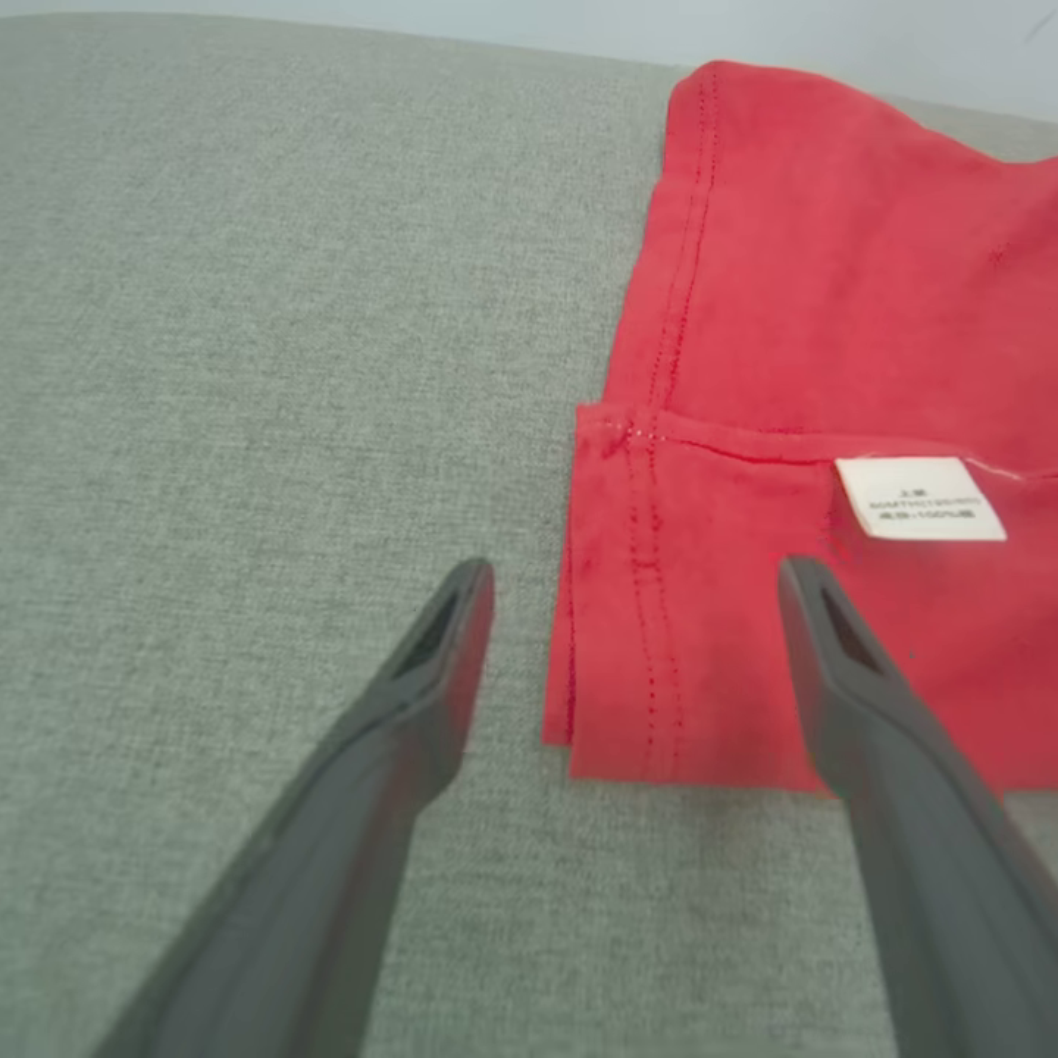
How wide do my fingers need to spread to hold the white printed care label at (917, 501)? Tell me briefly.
Best guess: 3.0 centimeters.
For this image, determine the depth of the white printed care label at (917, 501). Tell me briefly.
Depth: 15.2 centimeters.
